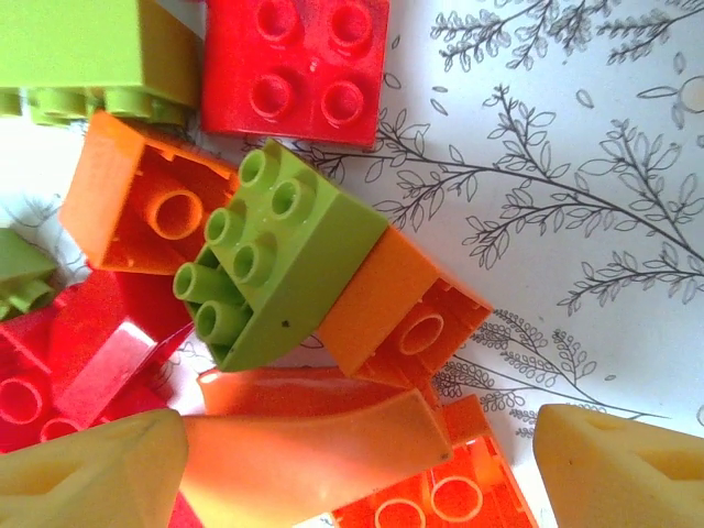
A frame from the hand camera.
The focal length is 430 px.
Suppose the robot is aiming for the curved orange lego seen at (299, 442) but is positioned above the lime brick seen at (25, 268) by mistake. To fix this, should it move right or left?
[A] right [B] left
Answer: A
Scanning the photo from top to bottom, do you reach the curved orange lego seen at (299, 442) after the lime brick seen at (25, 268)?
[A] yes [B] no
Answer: A
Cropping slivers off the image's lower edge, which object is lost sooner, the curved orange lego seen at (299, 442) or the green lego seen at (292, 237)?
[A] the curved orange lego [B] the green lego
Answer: A
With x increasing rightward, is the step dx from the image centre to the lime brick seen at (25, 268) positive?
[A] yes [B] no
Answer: B
